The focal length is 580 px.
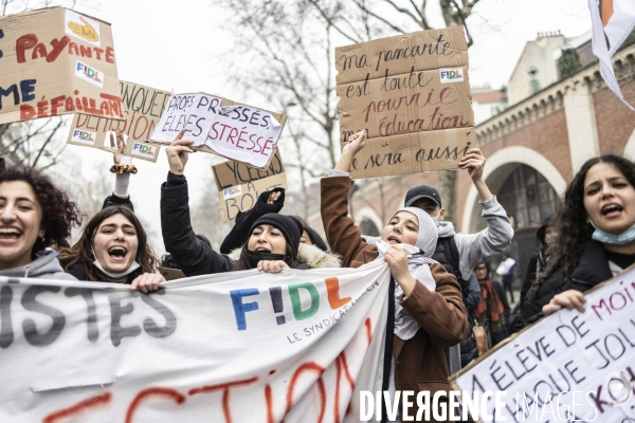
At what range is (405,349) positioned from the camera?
8.85 feet

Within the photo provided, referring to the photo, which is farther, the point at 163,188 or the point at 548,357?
the point at 163,188

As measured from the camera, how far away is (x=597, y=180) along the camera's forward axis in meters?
2.45

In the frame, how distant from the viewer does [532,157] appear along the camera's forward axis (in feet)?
64.7

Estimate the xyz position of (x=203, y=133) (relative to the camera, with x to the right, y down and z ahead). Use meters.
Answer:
(-0.78, -0.53, 3.94)

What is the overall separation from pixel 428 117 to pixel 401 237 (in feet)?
3.89

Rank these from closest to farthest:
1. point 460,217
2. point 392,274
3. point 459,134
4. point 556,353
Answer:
1. point 556,353
2. point 392,274
3. point 459,134
4. point 460,217

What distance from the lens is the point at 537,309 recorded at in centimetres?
249

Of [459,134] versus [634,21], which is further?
[459,134]

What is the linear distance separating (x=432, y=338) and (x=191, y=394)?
43.1 inches

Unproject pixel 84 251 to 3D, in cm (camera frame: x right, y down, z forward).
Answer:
(-121, 21, 299)

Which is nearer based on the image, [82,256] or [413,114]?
[82,256]

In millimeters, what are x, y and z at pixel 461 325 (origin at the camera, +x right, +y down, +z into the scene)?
(654, 515, 2604)

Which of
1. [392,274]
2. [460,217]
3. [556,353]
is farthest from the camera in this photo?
[460,217]

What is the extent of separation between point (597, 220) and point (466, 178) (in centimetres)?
2358

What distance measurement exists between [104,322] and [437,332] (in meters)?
1.45

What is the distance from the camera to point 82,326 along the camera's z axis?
246 cm

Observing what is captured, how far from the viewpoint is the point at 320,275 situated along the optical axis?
9.40ft

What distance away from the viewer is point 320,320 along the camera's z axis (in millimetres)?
2740

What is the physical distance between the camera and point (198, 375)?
250 centimetres

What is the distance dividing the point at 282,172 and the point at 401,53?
1946 mm

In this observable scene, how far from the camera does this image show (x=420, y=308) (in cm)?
250

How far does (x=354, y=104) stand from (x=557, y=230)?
5.99 ft
